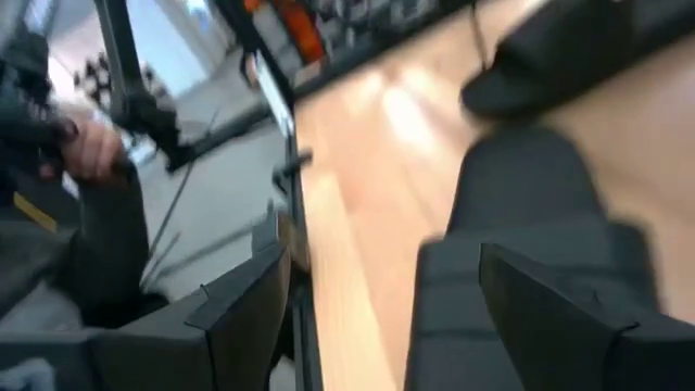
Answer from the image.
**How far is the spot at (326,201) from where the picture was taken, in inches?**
Approximately 14.3 in.

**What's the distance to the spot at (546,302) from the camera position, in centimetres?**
Maybe 7.4 cm.

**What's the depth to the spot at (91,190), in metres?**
I'd say 0.501 m.

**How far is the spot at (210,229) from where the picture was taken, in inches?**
Roughly 78.8 in from the viewpoint.

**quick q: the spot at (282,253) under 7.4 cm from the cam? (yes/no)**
no

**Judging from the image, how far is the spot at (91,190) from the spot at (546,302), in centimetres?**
59.5 cm

